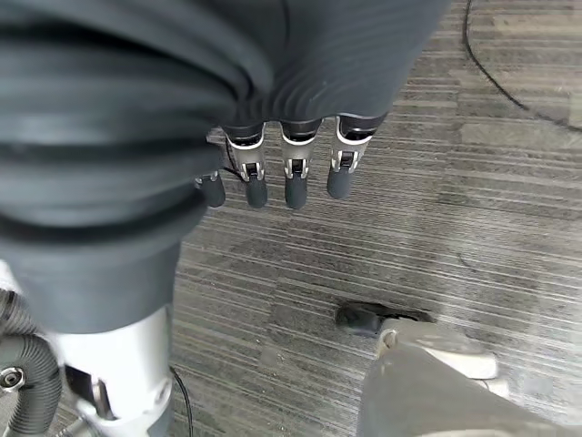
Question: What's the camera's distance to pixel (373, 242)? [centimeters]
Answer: 58.0 centimeters.

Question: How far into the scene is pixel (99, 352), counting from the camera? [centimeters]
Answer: 6.4 centimeters.

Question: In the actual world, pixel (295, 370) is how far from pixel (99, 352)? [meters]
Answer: 0.633 meters.

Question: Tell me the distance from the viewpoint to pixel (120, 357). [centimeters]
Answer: 6.7 centimeters.

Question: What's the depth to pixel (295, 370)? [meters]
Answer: 0.629 meters.

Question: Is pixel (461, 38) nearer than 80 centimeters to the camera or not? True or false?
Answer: True.

